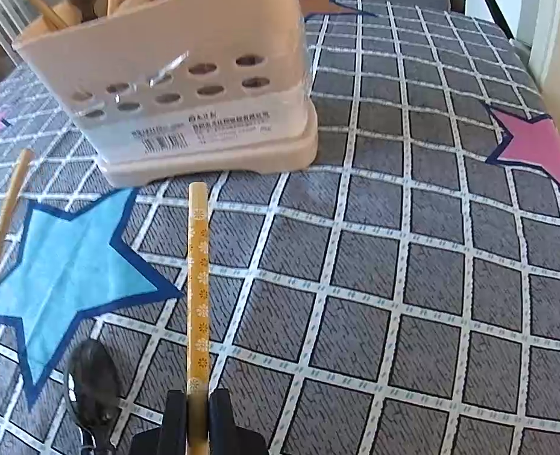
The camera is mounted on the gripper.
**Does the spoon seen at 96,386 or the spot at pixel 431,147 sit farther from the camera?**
the spot at pixel 431,147

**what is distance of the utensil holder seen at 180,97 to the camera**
approx. 19.3 cm

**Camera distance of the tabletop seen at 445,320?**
approx. 17.2 cm

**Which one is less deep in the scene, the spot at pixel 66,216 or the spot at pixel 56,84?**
the spot at pixel 56,84

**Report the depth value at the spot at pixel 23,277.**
approx. 21.5 cm

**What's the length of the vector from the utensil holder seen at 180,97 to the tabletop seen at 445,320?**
approx. 18.1 cm

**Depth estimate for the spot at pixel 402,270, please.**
approx. 19.2 cm

